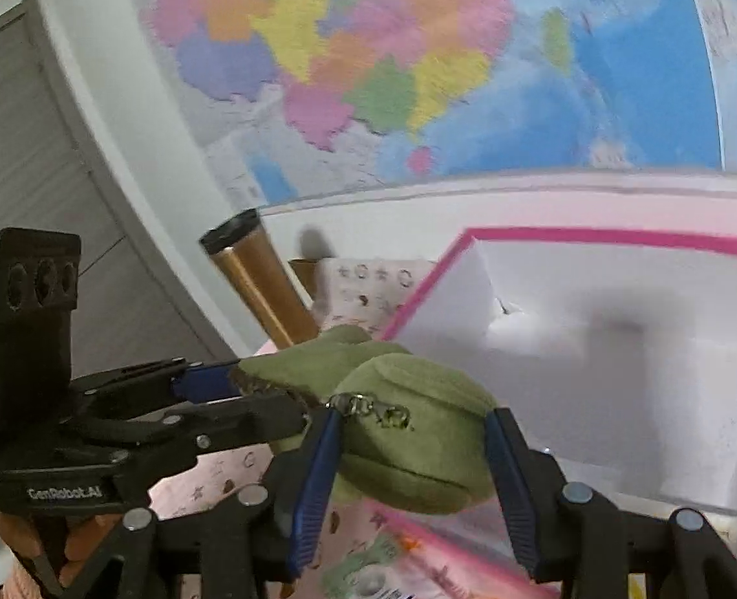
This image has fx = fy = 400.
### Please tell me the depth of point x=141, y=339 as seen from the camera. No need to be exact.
About 1.31 meters from the camera.

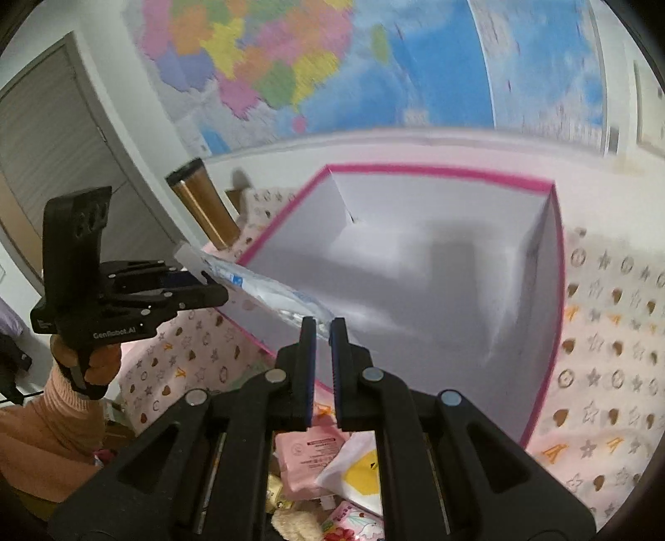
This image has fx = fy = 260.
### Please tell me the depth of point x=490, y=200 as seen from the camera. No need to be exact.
About 0.23 meters from the camera.

